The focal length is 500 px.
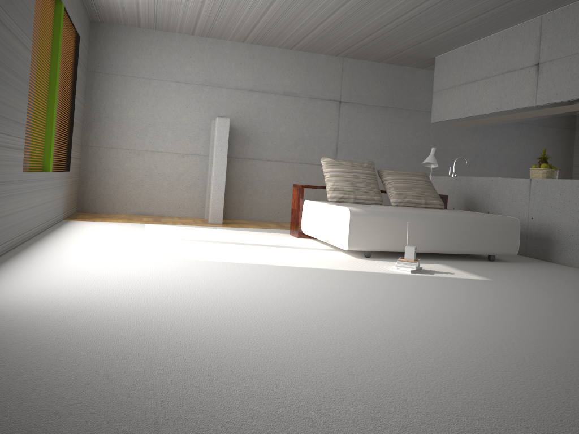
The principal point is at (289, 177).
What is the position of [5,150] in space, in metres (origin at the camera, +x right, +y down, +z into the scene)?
(-2.20, -0.21, 3.87)

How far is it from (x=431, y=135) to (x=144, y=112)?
548 cm

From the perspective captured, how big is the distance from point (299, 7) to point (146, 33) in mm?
3004

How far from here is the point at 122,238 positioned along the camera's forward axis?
5442 millimetres

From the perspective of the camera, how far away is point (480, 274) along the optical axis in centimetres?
477

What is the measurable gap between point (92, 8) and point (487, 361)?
7354 mm

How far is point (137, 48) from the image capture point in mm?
8390

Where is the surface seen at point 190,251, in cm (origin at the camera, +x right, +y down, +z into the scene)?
(-97, 73, 488)

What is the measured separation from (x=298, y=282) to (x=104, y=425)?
2367mm

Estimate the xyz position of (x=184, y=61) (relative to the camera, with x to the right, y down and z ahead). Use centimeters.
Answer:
(-181, -198, 860)

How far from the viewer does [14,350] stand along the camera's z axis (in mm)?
2016

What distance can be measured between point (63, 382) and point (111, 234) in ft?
13.6

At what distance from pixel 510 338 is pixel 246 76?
703cm

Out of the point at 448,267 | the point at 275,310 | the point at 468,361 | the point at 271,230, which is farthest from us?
the point at 271,230

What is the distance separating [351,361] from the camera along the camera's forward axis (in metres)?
2.17

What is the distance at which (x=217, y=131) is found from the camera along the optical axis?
308 inches

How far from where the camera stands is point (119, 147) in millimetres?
8330

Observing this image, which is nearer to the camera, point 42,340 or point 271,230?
point 42,340

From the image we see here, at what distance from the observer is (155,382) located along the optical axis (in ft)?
5.93

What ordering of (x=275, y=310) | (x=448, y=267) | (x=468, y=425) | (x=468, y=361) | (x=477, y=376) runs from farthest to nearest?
(x=448, y=267) > (x=275, y=310) > (x=468, y=361) > (x=477, y=376) > (x=468, y=425)

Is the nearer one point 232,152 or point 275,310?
point 275,310

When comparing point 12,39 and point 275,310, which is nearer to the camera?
point 275,310

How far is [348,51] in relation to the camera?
896cm
